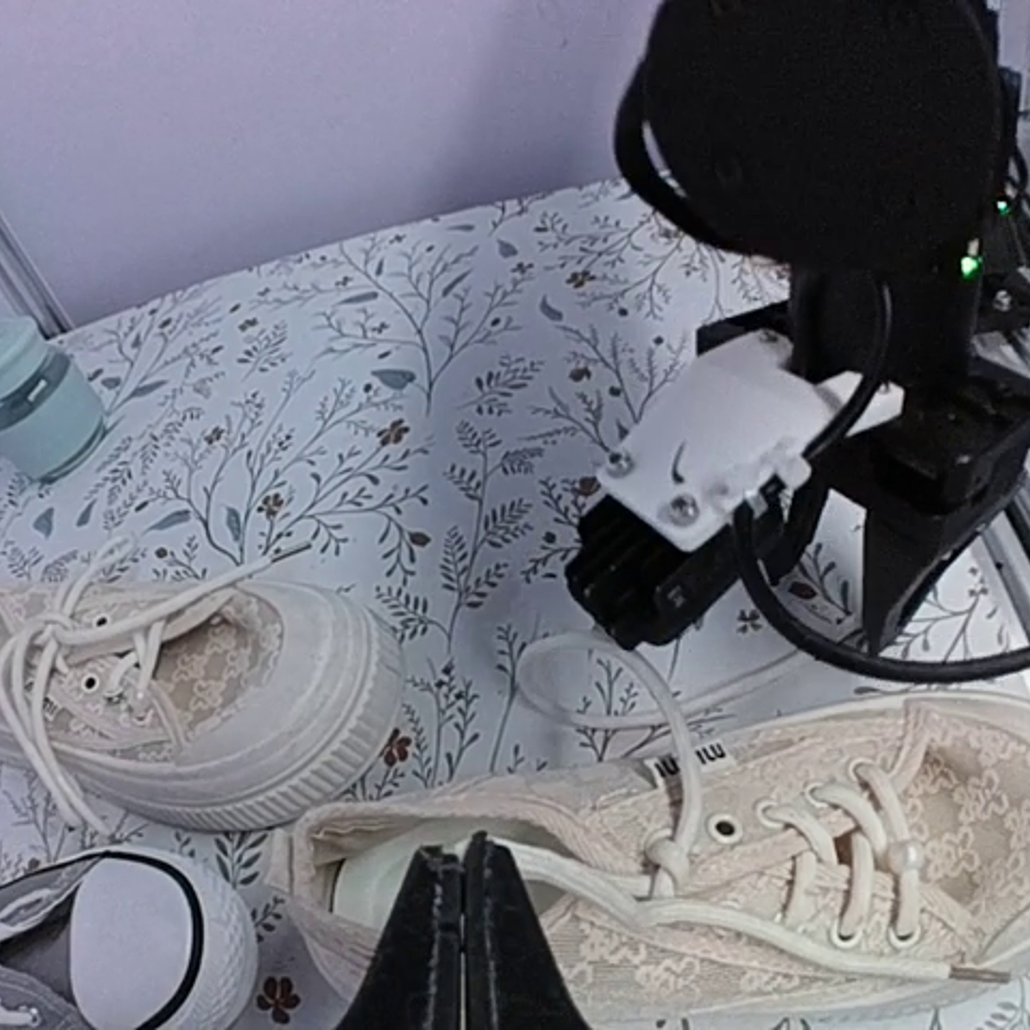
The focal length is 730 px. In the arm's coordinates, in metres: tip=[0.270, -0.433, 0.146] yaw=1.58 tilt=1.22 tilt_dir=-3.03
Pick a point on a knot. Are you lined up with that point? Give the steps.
Knot: pixel (670, 859)
Where the gripper would land, going straight down: (585, 974)
Error right in the image ~ 0.029 m
Error up in the image ~ 0.016 m
Image right, in the arm's axes = (cos(yaw), sin(yaw)) = (cos(1.58), sin(1.58)) = (-0.009, 1.000)
Image up, in the arm's axes = (-sin(yaw), cos(yaw)) = (-1.000, -0.009)
Move = error right * image right + error up * image up = 0.029 * (-0.009, 1.000) + 0.016 * (-1.000, -0.009) = (-0.016, 0.029) m
New position = tip + move = (0.270, -0.433) + (-0.016, 0.029) = (0.254, -0.404) m
Length of the move = sqrt((-0.016)**2 + 0.029**2) = 0.033 m
Lined up (within 0.02 m)? 0.033 >= 0.02, so no
